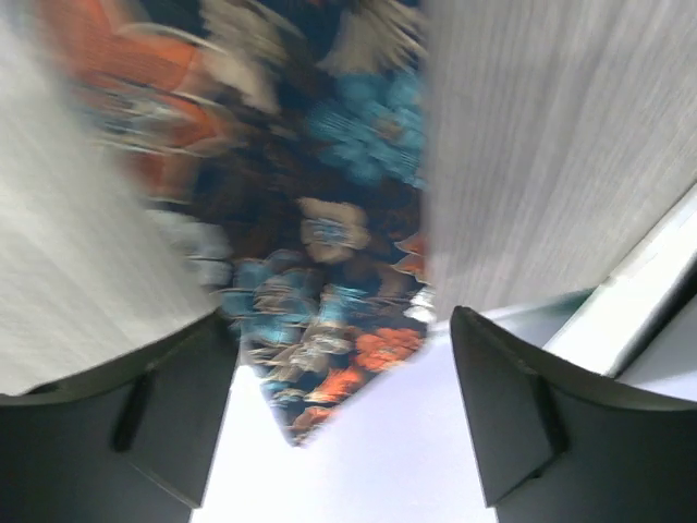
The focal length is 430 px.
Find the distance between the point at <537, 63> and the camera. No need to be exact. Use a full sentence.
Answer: The range from the camera to the point at <537, 63> is 0.10 m.
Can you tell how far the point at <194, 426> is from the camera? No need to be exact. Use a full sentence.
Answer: Along the camera's viewing axis, the point at <194, 426> is 0.11 m out.
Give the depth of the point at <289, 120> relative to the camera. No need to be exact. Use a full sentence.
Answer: From the lens, the point at <289, 120> is about 0.09 m away.
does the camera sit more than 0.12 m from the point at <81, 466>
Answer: no
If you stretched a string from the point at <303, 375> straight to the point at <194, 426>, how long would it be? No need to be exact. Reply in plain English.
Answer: Straight-line distance, the point at <303, 375> to the point at <194, 426>: 0.07 m.
